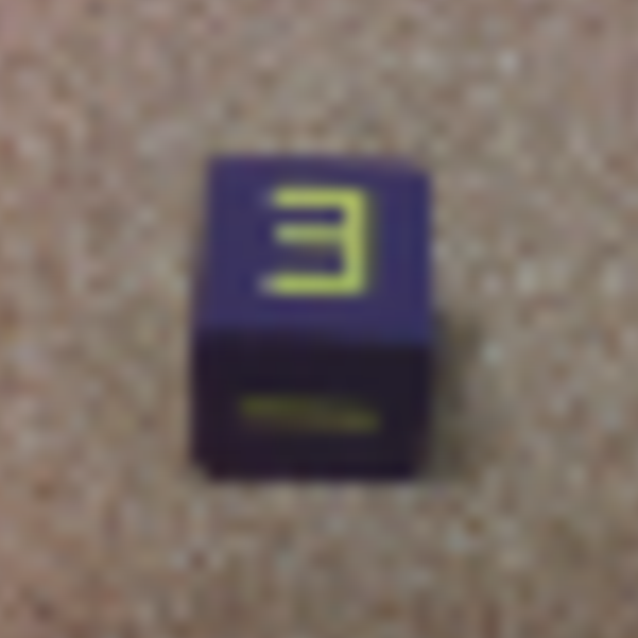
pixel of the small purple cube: [319, 319]
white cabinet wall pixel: Not visible
